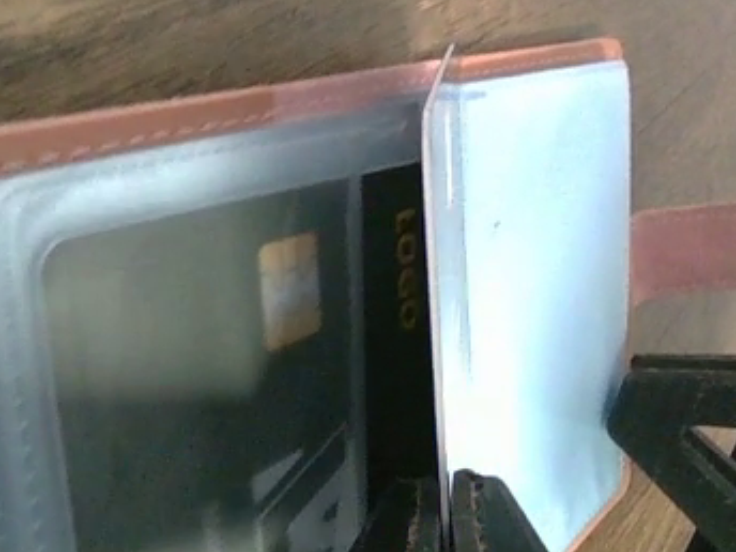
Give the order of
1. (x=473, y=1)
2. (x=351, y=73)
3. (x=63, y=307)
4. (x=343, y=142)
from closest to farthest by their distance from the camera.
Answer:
(x=63, y=307) → (x=343, y=142) → (x=351, y=73) → (x=473, y=1)

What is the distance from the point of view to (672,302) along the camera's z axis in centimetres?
22.1

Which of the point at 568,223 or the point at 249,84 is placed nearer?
the point at 249,84

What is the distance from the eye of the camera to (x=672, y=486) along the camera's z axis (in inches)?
6.60

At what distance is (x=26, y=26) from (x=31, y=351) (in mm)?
33

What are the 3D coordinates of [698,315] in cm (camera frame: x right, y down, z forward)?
(9.6, 1.2, 23.8)

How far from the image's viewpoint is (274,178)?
0.276 ft

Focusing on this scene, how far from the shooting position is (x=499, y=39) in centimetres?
14.1

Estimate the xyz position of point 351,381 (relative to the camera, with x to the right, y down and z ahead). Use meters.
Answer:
(-0.002, 0.012, 0.094)

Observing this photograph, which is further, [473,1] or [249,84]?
[473,1]

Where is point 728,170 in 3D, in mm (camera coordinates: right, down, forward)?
(110, -32, 245)

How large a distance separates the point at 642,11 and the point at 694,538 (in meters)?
0.18

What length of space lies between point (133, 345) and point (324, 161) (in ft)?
0.10

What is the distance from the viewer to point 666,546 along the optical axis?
238 mm

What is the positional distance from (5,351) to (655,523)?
206 millimetres

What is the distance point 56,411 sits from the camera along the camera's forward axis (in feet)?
0.22

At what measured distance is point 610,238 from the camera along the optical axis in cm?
15.4

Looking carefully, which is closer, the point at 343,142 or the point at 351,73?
the point at 343,142

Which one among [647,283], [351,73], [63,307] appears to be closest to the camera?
[63,307]

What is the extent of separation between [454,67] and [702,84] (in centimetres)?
12.1

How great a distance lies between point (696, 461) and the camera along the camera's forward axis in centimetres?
16.6

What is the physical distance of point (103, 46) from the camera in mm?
86
